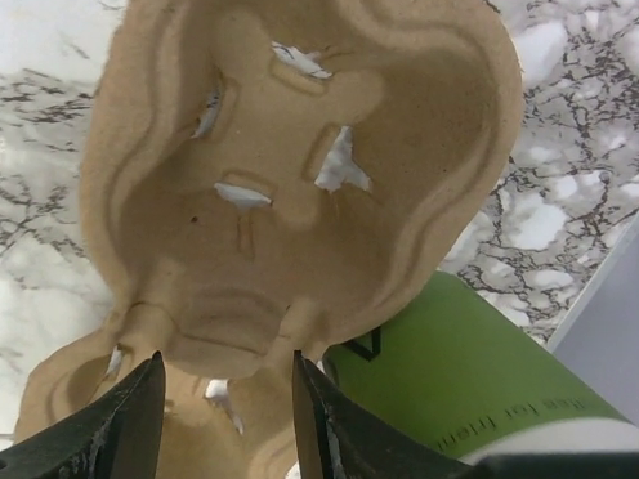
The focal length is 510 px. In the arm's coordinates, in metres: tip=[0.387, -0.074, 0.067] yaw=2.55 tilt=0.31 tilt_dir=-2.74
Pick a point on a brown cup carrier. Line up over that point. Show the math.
Brown cup carrier: pixel (240, 254)
Spot straight below the gripper: (224, 353)
Gap right in the picture ≈ 0.009 m
Gap up in the picture ≈ 0.023 m
Picture right, in the arm's axes = (cos(yaw), sin(yaw)) = (cos(2.55), sin(2.55)) = (-0.830, 0.558)
Picture up, in the arm's axes = (-sin(yaw), cos(yaw)) = (-0.558, -0.830)
Move = gap right · picture right + gap up · picture up = 0.009 · (-0.830, 0.558) + 0.023 · (-0.558, -0.830) = (-0.020, -0.014) m
Goal = tip + move = (0.387, -0.074) + (-0.020, -0.014) = (0.367, -0.088) m
Length of the move = √((-0.020)² + (-0.014)²) = 0.024 m
Lined up already (within 0.02 m)? 0.024 ≥ 0.02, so no
